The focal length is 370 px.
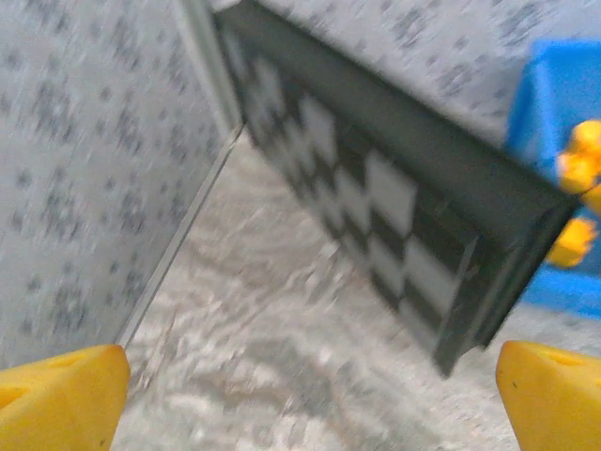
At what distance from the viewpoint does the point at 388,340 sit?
0.307 metres

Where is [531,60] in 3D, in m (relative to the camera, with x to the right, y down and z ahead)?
(0.211, -0.154, 0.339)

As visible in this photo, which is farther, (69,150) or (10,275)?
(69,150)

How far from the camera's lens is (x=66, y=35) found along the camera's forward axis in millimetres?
307

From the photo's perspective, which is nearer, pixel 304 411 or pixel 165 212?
pixel 304 411

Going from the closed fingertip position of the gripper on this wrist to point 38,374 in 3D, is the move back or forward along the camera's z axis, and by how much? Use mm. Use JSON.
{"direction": "back", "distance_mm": 19}

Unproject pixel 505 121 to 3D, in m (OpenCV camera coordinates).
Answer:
(0.256, -0.133, 0.466)

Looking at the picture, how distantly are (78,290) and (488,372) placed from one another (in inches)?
14.35

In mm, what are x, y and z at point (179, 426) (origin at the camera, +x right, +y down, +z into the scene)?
(-100, 159, 290)

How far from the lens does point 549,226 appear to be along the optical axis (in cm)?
16.4

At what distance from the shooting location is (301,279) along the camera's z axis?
35.6 cm

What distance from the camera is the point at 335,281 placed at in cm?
34.9

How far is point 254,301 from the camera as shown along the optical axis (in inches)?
13.75

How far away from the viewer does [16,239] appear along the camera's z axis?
0.930ft

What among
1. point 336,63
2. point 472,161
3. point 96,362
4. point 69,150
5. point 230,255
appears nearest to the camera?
point 96,362

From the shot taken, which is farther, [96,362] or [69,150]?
[69,150]

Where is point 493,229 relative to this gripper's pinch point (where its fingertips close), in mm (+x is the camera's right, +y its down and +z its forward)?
(77, -33, 60)

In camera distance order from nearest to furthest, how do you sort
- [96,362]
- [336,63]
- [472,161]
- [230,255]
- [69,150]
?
[96,362]
[472,161]
[336,63]
[69,150]
[230,255]

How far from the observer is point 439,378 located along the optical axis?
28.3cm

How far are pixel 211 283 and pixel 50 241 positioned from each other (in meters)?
0.144

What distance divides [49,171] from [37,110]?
1.92 inches

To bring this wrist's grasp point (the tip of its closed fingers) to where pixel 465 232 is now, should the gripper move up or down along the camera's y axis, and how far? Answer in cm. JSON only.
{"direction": "up", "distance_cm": 3.2}

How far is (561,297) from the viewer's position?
26.7cm

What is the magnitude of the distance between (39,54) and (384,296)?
341 millimetres

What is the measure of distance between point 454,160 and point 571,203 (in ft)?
0.171

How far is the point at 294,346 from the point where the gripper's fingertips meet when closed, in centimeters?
23.4

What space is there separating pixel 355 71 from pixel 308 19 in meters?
0.256
